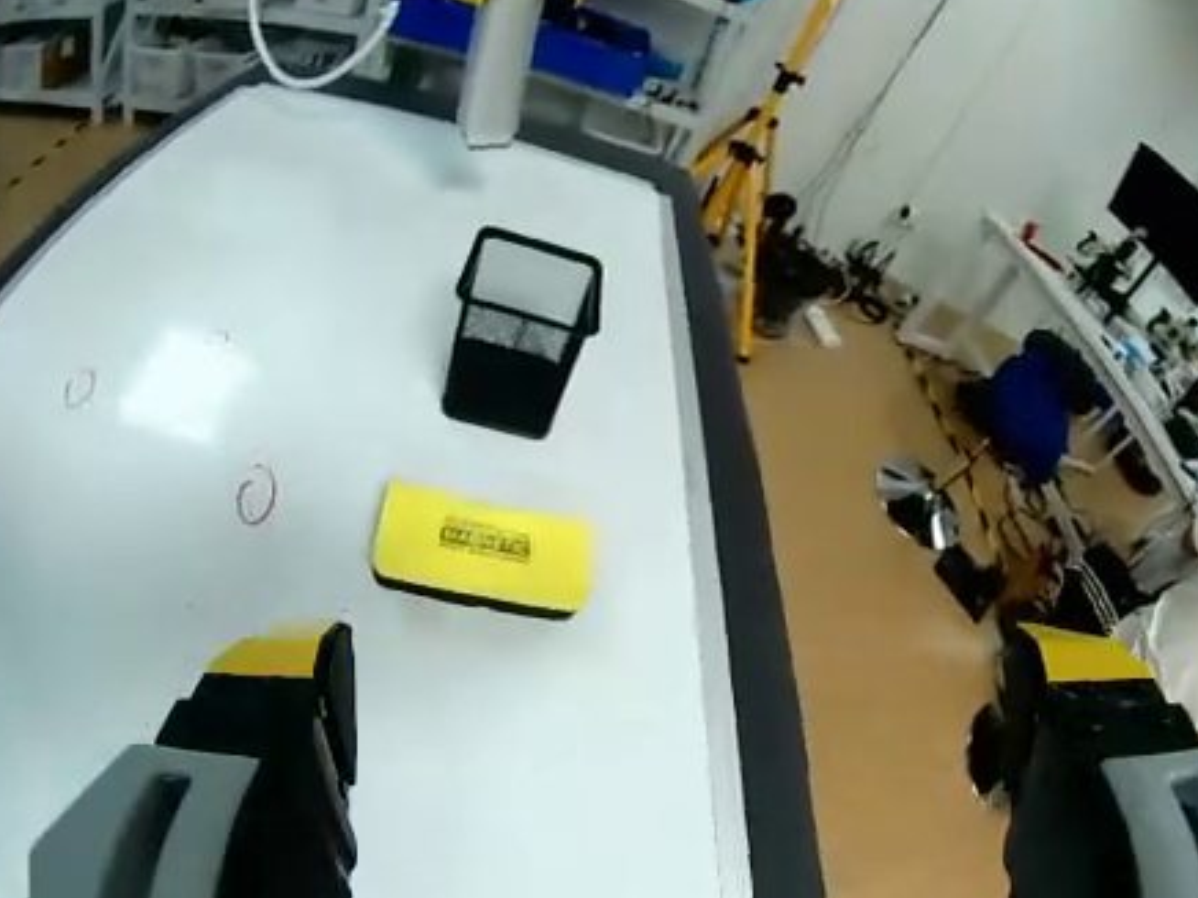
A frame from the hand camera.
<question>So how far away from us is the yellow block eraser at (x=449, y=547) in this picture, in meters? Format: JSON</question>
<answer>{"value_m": 0.258}</answer>
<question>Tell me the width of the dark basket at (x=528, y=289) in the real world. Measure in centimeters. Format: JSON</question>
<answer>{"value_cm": 6.7}</answer>
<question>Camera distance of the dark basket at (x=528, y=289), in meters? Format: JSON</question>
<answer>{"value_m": 0.350}</answer>
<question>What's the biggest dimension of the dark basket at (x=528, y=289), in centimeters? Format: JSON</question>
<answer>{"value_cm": 11.6}</answer>
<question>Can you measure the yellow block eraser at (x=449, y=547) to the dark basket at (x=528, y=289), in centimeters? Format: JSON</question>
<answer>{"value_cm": 16.7}</answer>
